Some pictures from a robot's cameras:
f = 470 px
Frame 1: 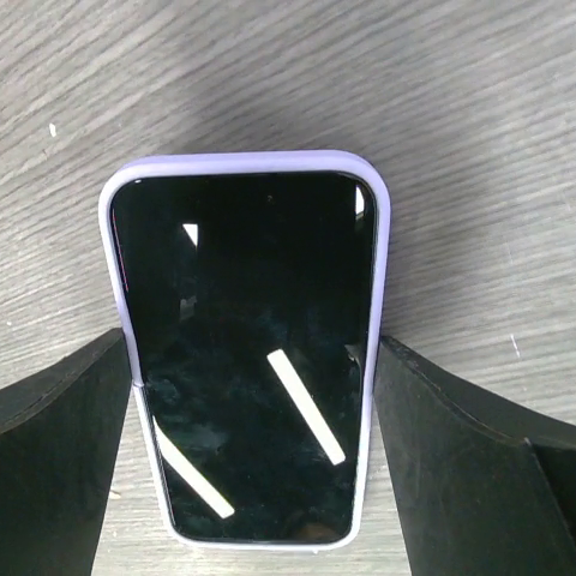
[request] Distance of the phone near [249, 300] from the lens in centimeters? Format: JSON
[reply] {"result_cm": 12.8}
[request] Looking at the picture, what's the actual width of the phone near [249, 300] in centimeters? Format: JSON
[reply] {"result_cm": 7.3}
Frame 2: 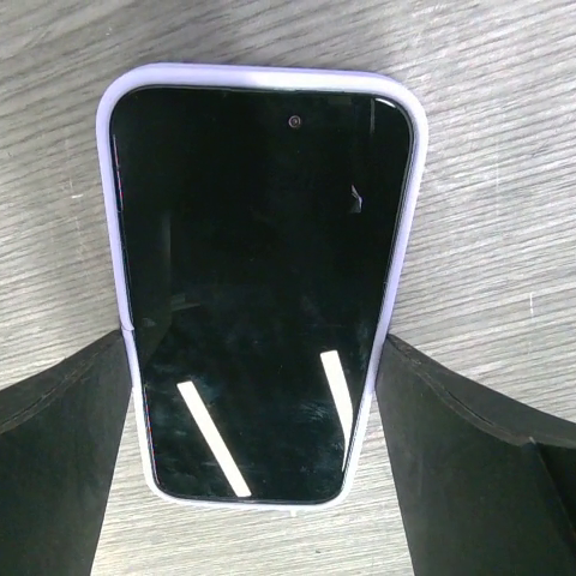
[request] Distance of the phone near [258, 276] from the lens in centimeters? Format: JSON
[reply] {"result_cm": 12.6}
